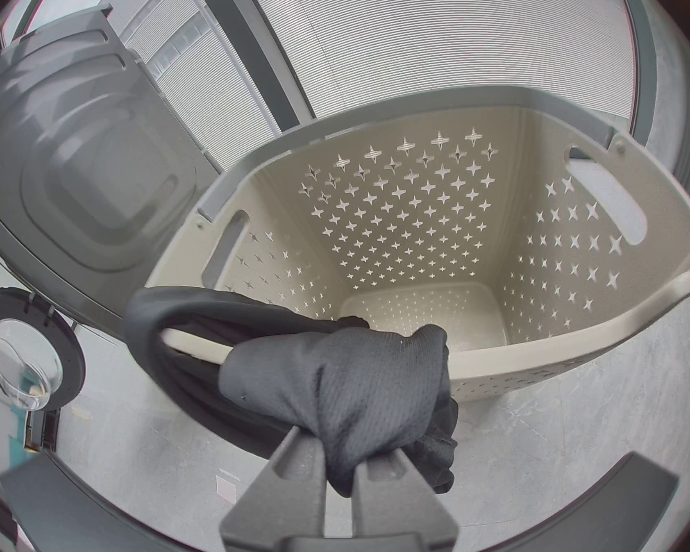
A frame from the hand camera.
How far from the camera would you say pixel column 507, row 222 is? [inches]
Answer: Roughly 10.2 inches.
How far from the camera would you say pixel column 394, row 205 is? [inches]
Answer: Roughly 11.5 inches.
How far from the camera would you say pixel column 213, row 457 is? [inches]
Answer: Roughly 13.4 inches.
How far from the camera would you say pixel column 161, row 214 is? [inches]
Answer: Roughly 10.8 inches.
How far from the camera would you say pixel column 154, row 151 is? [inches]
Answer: Roughly 9.9 inches.
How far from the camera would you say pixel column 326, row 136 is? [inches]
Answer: Roughly 8.7 inches.
